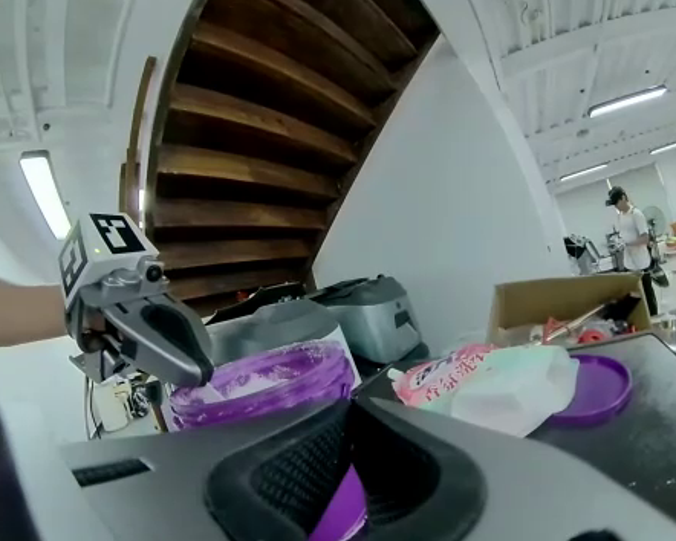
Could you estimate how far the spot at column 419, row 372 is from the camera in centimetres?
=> 36.2 cm
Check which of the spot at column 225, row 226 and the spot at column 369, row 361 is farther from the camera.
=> The spot at column 225, row 226
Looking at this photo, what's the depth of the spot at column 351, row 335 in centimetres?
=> 107.5 cm
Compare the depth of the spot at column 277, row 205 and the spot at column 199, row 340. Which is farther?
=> The spot at column 277, row 205
